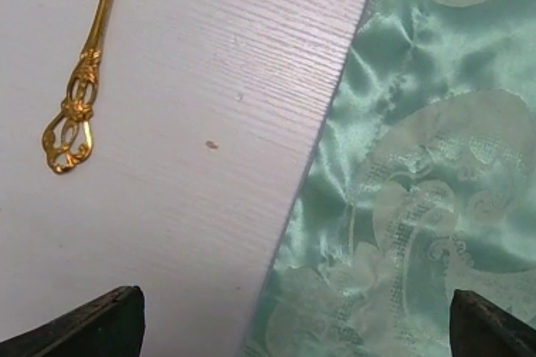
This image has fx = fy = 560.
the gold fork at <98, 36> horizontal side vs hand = left
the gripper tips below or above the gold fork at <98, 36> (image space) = below
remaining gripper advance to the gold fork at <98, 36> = 18 centimeters
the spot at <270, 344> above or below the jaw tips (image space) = below
